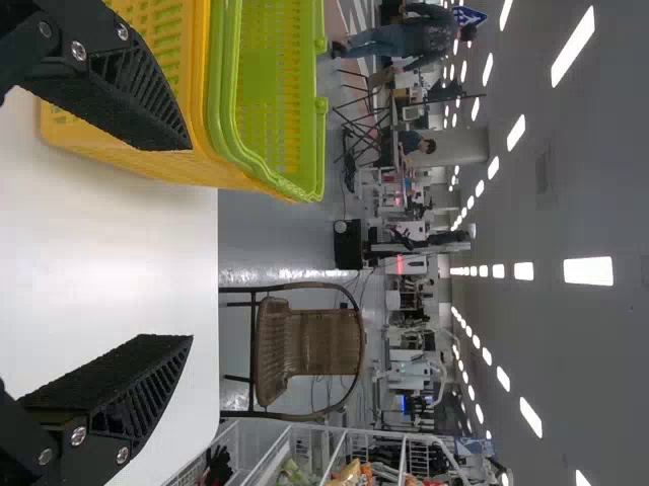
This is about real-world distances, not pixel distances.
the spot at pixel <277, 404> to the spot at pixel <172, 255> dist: 2.63m.
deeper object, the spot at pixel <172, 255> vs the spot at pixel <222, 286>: The spot at pixel <222, 286>.
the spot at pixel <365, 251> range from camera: 4.86m.
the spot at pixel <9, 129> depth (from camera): 0.34m.
